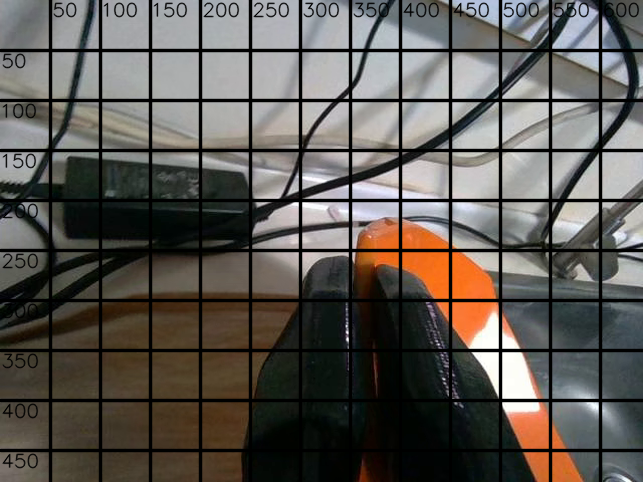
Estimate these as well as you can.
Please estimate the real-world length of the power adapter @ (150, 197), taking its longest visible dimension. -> 12.9 centimeters
